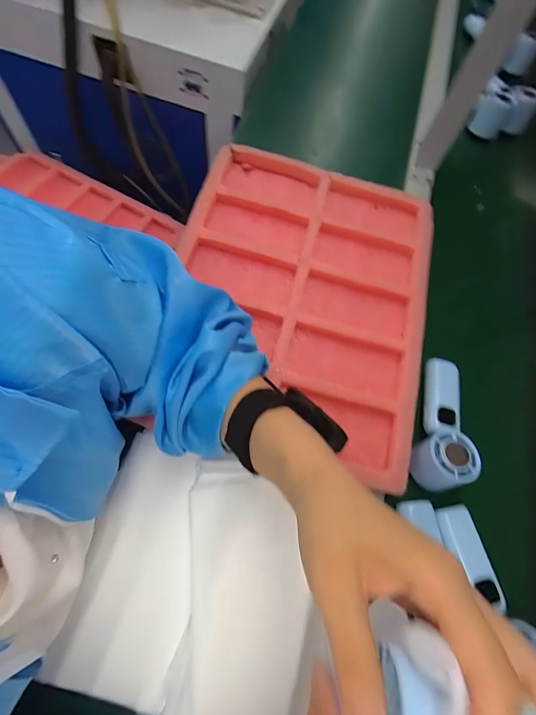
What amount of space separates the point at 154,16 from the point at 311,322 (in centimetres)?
63.8

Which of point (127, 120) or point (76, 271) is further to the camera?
point (127, 120)

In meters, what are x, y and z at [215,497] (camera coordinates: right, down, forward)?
(-0.054, 0.144, 0.359)

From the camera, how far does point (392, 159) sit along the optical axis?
5.284 ft

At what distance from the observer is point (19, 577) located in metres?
0.205

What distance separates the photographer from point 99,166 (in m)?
0.856

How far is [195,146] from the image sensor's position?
752mm

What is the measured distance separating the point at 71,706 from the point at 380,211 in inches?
25.89

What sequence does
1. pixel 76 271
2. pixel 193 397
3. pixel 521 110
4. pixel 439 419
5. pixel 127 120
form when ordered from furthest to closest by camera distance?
pixel 127 120, pixel 521 110, pixel 439 419, pixel 193 397, pixel 76 271

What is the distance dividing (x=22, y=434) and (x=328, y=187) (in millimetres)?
488

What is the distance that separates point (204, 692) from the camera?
1.009 ft

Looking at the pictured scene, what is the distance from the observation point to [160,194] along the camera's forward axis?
2.814 feet

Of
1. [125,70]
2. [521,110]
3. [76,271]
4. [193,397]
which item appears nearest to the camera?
[76,271]

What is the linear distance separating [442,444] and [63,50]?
0.962m

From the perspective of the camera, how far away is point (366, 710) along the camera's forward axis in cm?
13.7

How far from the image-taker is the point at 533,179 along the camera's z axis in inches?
31.23

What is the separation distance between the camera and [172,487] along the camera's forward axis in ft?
1.227

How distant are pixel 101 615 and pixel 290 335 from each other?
349 mm

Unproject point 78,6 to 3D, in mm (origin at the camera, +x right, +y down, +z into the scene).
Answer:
(-323, -598, 595)

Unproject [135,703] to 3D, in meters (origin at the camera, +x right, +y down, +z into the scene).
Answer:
(-0.118, 0.307, 0.309)

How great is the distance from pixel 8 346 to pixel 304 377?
295 millimetres

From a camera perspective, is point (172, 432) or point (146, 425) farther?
point (146, 425)

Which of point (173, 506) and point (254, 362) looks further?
point (173, 506)
